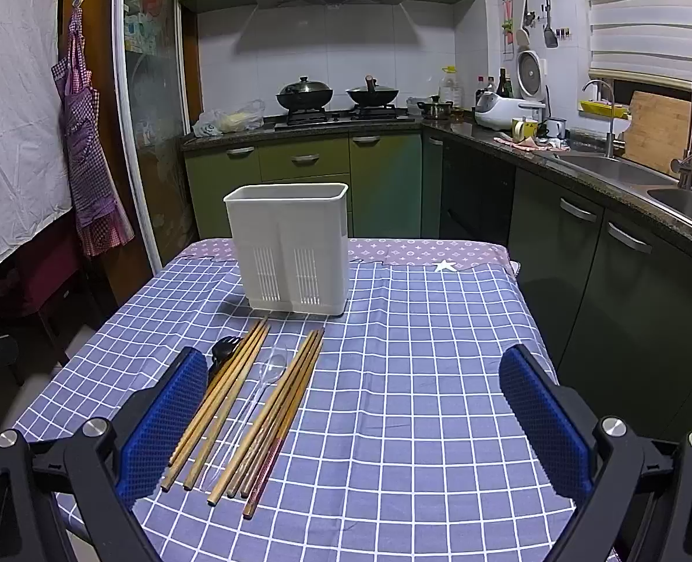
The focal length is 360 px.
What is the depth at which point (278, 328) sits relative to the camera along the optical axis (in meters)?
0.442

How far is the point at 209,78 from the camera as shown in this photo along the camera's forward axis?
1.895 meters

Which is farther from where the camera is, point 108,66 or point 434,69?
point 434,69

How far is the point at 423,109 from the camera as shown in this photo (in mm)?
1875

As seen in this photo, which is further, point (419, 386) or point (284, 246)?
point (284, 246)

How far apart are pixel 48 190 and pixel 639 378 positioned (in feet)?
6.066

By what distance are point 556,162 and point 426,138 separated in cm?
94.7

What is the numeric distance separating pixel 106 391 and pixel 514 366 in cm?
42.0

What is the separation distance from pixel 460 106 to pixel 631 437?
2439 mm

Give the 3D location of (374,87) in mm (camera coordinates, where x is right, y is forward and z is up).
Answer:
(148, 1685, 1014)

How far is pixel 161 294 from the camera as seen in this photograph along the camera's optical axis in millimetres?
521

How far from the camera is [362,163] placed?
1.807 meters

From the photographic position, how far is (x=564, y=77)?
1.229 metres

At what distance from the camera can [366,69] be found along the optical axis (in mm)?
2019

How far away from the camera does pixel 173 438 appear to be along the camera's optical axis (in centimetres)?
8.4

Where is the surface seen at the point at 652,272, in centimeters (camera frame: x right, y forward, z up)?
(61.6, 52.7, 0.2)

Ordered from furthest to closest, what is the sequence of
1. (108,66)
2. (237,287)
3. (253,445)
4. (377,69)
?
(377,69), (108,66), (237,287), (253,445)

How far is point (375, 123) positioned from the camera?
171.8 cm

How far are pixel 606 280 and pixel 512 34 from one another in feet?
5.257

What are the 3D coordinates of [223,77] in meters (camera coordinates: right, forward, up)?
(-0.784, 1.908, 1.268)

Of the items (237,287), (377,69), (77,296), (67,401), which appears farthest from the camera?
(377,69)

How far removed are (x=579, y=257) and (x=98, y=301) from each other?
194.7 centimetres
